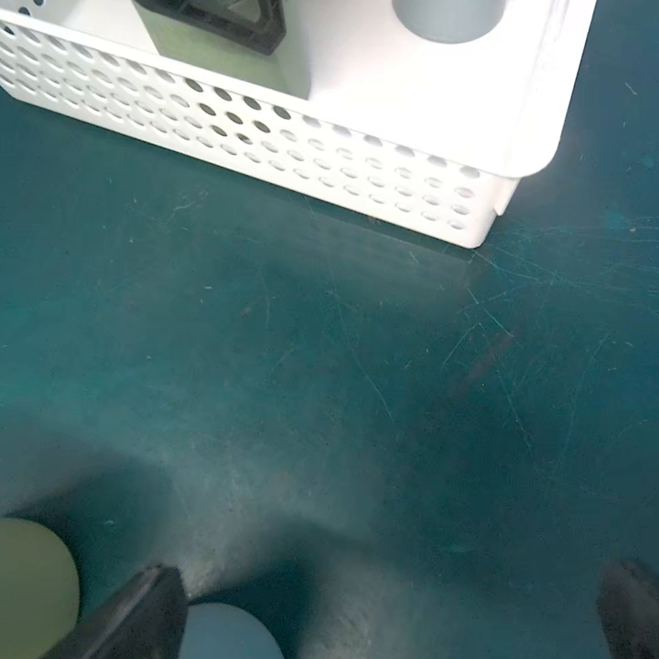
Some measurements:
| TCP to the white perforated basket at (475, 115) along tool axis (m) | 0.263 |
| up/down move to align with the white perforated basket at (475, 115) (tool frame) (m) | up: 0.080 |
